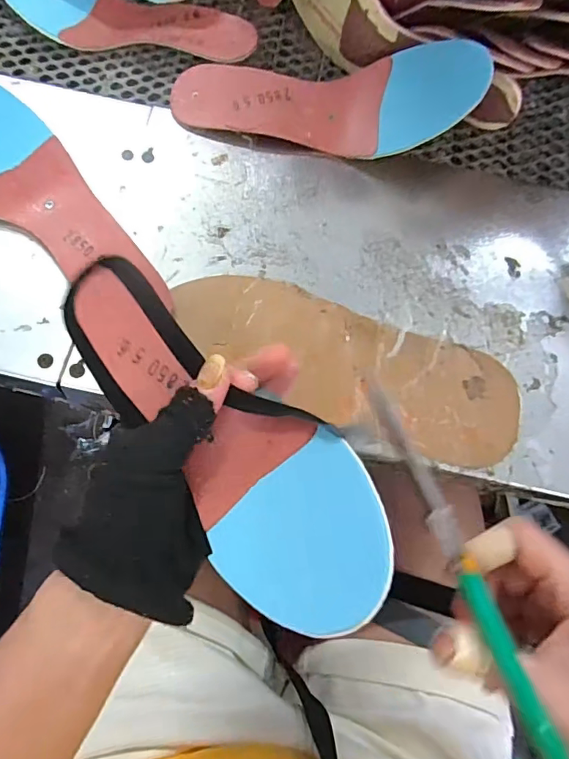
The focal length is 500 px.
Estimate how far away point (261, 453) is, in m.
0.218
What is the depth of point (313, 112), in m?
0.332
